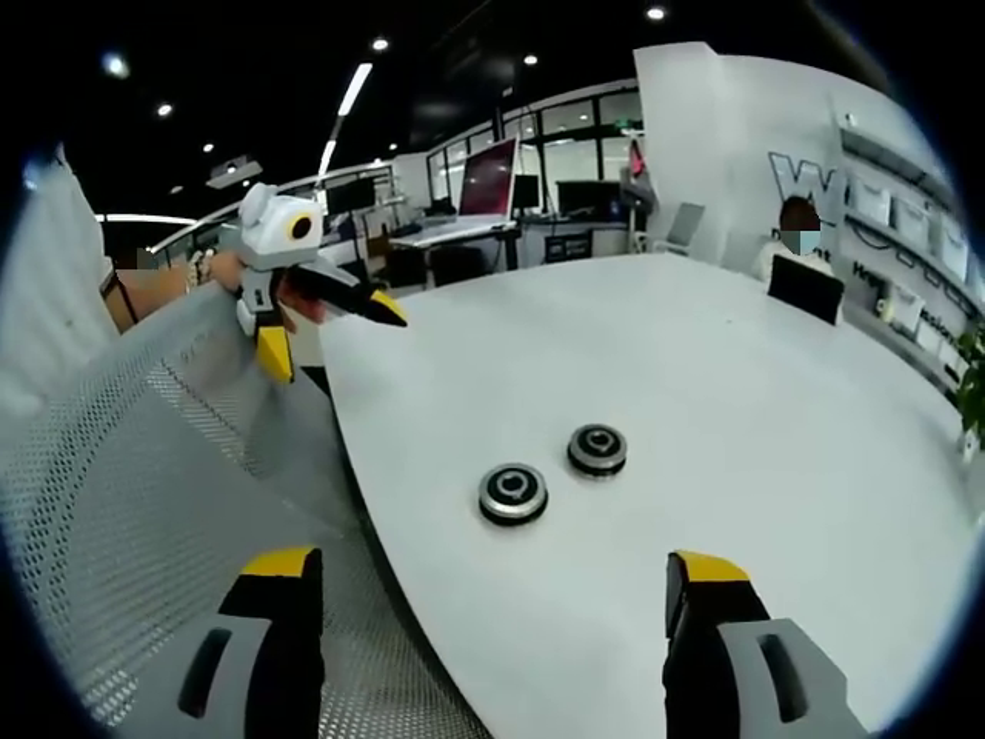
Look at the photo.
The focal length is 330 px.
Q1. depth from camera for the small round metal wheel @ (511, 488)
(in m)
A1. 0.197 m

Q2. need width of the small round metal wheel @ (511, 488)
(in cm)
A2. 4.2 cm

